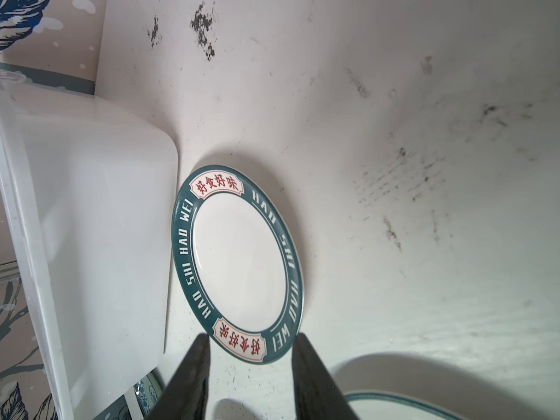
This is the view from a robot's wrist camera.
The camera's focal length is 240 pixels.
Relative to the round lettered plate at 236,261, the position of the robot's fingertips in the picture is lower.
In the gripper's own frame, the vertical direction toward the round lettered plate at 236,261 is down.
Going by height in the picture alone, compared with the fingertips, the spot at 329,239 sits higher.
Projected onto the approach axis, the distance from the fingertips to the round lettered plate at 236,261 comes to 13.5 centimeters.
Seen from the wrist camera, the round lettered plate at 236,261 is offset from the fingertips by 1.2 centimeters to the left.
